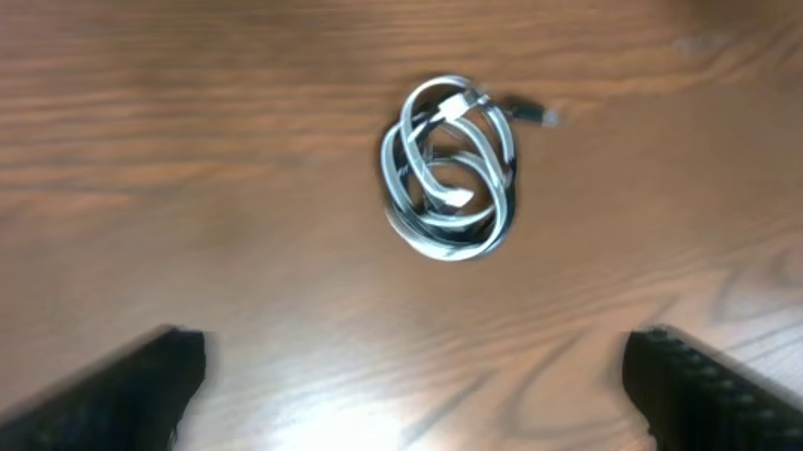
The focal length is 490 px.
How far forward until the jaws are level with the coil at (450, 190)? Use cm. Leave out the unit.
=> 24.9
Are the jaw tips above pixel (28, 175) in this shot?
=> no
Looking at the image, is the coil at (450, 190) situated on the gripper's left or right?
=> right
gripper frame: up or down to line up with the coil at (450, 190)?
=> down
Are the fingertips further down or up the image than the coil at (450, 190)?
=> down
